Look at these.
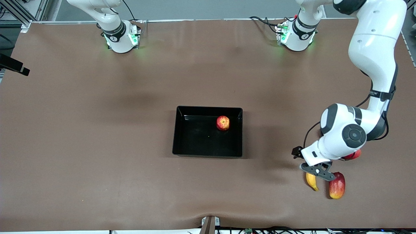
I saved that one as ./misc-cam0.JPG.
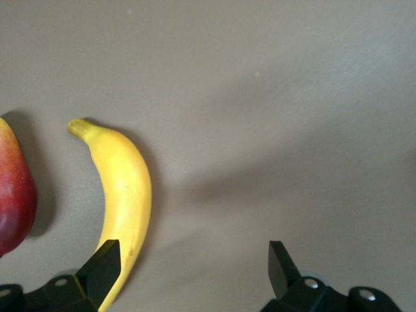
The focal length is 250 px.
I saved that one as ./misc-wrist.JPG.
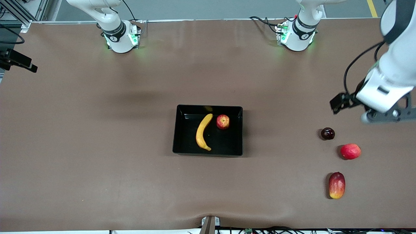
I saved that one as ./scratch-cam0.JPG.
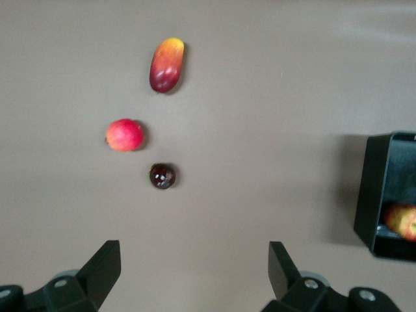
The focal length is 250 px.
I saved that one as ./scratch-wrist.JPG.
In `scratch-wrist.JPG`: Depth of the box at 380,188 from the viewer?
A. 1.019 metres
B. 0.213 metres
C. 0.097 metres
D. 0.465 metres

D.

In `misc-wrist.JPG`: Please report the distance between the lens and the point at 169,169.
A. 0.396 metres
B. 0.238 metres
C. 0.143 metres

B.

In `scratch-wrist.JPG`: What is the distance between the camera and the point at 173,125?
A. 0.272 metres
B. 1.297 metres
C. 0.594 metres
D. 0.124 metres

C.

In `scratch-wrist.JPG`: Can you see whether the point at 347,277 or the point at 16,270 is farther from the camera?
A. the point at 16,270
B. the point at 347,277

A.

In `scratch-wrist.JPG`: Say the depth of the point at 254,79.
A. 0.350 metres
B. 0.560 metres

B.

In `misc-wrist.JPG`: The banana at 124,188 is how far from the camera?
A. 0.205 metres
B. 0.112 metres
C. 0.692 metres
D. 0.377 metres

A.

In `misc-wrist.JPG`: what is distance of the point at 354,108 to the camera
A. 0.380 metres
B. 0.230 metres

B.

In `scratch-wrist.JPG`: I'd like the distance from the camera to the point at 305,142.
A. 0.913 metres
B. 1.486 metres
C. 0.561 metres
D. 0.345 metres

C.

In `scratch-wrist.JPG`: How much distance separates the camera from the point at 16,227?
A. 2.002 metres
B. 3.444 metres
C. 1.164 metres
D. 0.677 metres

D.

